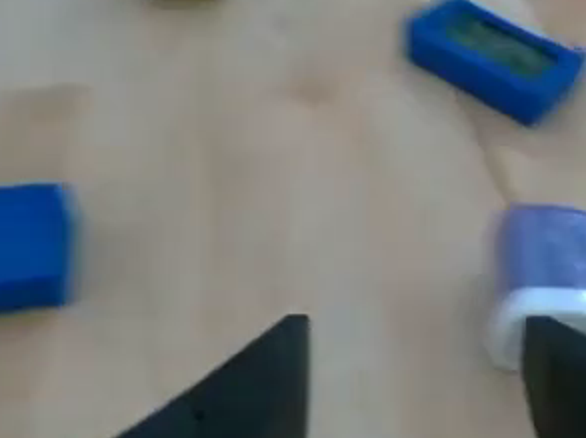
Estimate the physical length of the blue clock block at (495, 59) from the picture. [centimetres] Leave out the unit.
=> 6.5
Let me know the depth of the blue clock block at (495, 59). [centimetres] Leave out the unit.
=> 23.6
